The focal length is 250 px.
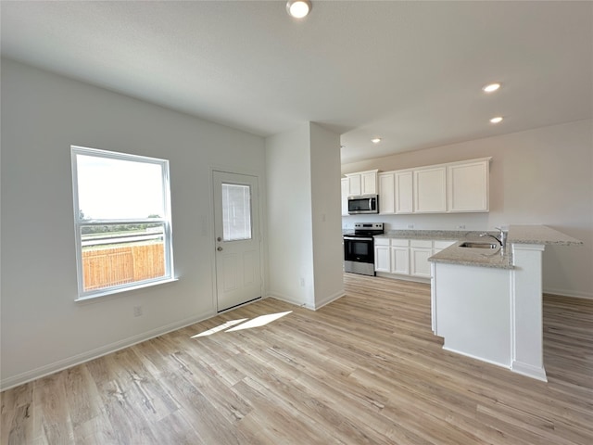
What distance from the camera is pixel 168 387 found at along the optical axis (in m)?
2.01

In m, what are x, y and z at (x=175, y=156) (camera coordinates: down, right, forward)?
(-0.83, -1.52, 3.08)

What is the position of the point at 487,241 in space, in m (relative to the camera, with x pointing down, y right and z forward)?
(0.32, 3.27, 4.19)

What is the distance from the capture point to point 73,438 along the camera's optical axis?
1562 millimetres

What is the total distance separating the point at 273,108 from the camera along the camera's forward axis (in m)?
3.06

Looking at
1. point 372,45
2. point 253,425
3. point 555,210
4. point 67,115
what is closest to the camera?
point 253,425

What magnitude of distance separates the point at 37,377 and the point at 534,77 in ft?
17.8

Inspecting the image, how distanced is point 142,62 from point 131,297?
2.33 meters

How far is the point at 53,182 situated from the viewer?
2.24m

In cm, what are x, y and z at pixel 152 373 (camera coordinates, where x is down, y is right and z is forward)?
(135, -129, 220)

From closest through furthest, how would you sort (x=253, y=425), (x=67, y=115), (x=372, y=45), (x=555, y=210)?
(x=253, y=425), (x=372, y=45), (x=67, y=115), (x=555, y=210)

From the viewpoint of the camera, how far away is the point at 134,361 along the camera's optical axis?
2389mm

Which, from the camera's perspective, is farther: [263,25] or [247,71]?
[247,71]

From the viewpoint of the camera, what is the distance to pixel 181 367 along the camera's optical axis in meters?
2.28

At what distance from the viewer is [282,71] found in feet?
7.48

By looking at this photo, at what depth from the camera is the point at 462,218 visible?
4.78 meters

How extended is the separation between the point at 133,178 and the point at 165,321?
1.73m

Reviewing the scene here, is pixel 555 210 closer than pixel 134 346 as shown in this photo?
No

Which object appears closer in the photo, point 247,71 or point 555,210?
point 247,71

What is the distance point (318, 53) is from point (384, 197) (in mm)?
3902

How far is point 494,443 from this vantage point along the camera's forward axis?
1.45m

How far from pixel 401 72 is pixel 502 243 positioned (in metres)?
2.14

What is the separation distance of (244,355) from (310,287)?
57.3 inches
